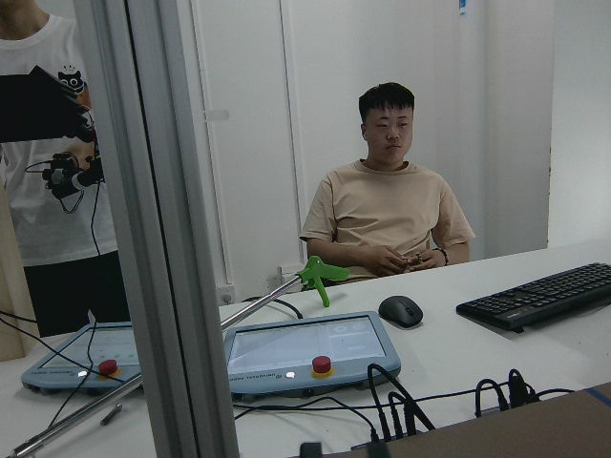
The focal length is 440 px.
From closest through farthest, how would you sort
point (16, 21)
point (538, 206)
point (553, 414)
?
1. point (553, 414)
2. point (16, 21)
3. point (538, 206)

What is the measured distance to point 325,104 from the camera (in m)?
2.315

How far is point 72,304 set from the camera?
4.153 ft

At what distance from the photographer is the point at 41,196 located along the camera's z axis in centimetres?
116.3

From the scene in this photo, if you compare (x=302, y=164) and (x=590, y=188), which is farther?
(x=302, y=164)

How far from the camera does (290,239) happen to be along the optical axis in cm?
239.4

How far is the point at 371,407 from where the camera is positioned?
629mm

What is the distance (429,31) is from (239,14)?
1.024m

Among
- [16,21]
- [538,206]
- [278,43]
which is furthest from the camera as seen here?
[278,43]

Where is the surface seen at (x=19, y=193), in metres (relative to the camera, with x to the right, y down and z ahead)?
(-0.752, -0.090, 1.155)

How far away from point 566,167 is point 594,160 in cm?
14.5

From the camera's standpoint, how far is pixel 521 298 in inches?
35.54

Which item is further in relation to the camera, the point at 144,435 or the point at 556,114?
the point at 556,114

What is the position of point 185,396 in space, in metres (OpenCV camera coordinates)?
(-0.090, 0.127, 0.331)

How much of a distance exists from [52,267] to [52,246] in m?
0.066

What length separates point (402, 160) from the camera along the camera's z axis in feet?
5.358

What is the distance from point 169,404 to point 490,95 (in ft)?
7.330

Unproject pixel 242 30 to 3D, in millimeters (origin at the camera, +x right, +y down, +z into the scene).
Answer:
(-311, -964, 2148)

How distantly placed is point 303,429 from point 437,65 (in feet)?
7.349

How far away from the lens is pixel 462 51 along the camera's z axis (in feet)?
7.004

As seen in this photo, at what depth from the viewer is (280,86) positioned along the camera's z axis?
88.14 inches

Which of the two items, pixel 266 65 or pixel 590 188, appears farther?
pixel 266 65

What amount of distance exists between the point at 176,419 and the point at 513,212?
2.141 meters
